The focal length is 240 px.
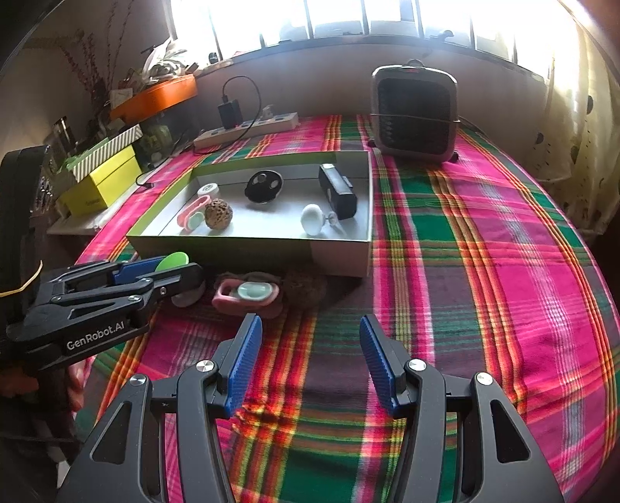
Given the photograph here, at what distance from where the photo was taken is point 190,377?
0.222 ft

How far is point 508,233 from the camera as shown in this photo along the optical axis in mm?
174

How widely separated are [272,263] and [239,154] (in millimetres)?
310

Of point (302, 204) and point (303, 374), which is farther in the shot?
point (302, 204)

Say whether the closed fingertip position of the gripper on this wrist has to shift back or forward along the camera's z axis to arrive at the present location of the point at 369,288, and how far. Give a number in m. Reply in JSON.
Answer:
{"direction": "forward", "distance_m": 0.033}

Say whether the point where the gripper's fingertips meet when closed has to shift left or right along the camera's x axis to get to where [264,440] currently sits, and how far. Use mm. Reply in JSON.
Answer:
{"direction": "left", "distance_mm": 25}

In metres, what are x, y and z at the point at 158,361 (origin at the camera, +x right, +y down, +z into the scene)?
(-0.111, 0.076, 0.141)

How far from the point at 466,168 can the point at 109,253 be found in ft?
1.714

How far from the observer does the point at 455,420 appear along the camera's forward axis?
0.090m

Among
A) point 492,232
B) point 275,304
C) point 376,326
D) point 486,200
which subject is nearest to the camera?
point 376,326

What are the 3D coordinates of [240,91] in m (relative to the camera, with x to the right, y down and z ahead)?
(-0.189, -0.476, 0.532)

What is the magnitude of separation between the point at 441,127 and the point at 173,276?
0.324 m

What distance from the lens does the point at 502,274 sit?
14.6 cm

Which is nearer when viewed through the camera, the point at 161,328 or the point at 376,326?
the point at 376,326

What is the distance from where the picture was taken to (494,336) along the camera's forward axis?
0.117m

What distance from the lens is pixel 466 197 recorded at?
0.219 metres

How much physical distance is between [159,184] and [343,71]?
1.635 feet

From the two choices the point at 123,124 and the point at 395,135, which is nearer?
the point at 395,135

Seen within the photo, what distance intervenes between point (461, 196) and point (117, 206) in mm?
600

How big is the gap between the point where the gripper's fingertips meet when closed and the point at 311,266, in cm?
4.5

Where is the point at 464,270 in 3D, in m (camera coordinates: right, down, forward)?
(0.122, 0.008, 0.157)

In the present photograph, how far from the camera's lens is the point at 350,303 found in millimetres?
157

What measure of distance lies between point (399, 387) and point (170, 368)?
0.150 metres

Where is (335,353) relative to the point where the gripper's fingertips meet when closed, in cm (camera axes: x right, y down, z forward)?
(1.5, 1.9, 0.5)

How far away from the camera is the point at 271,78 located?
0.498 meters

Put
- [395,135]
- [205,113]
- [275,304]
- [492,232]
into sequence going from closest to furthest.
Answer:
[275,304] → [492,232] → [395,135] → [205,113]

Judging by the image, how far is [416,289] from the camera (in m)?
0.155
